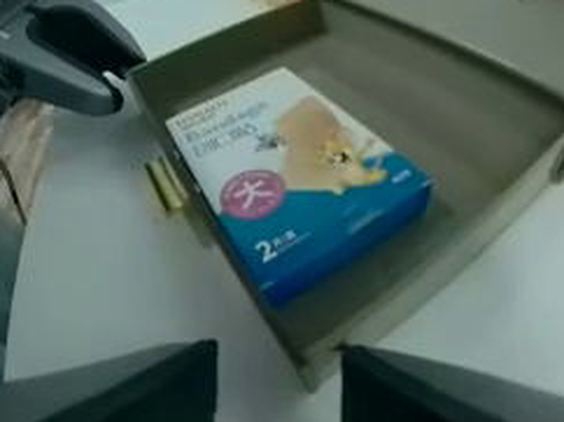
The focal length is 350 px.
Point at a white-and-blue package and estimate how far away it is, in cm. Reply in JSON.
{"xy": [306, 190], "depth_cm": 14.4}
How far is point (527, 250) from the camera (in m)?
0.138
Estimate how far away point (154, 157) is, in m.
0.218
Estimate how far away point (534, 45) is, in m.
0.169
